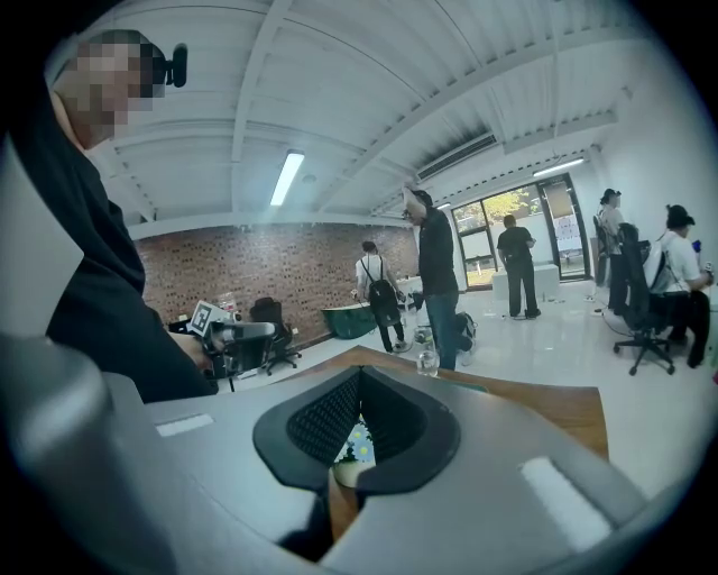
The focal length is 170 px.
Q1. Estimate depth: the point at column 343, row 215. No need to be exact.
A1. 4.0 m.

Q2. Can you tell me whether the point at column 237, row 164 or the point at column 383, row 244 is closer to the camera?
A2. The point at column 237, row 164.

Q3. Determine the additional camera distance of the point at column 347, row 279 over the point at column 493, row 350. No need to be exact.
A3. 2.3 m.

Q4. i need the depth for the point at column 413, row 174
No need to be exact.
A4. 3.0 m.

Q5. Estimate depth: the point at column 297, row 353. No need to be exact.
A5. 2.7 m.

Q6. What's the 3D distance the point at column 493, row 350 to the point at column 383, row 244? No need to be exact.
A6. 3.8 m.

